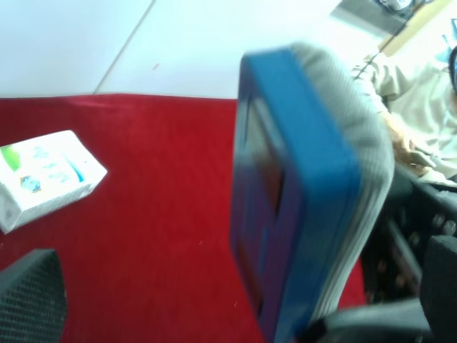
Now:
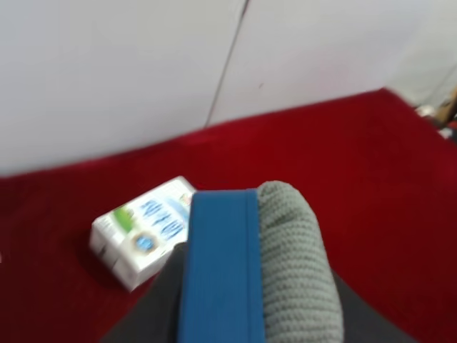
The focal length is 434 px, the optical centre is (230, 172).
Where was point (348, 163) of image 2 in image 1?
[218, 156]
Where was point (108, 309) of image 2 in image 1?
out of view
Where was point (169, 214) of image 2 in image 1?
[57, 163]
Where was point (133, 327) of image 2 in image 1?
on the gripper
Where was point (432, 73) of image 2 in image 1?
hidden
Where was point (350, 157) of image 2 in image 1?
[221, 151]
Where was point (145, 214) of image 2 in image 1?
[33, 157]
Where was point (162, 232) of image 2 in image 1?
[49, 177]
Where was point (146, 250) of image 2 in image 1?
[33, 191]
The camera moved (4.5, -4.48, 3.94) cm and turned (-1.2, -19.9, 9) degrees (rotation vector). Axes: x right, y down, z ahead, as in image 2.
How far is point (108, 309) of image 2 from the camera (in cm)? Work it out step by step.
In image 1: out of view, so can't triangulate
Depth by eye ≈ 37.9 cm
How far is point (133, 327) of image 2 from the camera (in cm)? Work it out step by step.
In image 1: it moves with the camera, so can't triangulate
Depth by eye ≈ 7.9 cm
